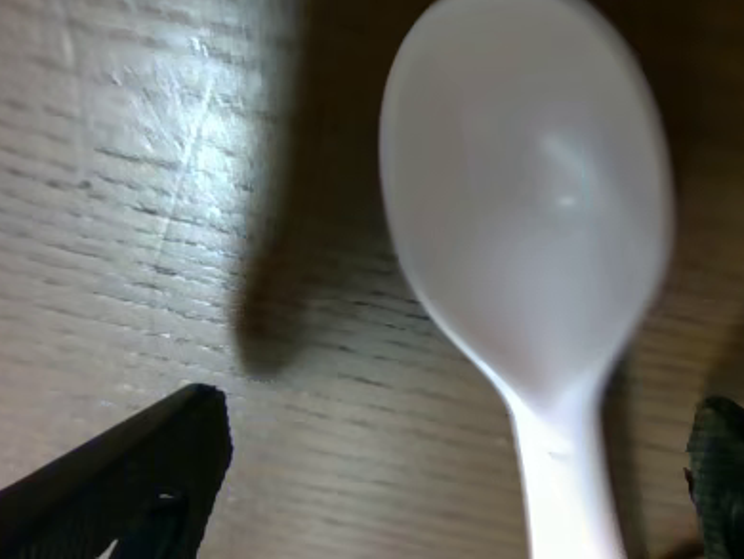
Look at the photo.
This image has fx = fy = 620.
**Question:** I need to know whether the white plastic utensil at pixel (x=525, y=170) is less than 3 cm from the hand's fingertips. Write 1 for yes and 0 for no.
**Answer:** 0

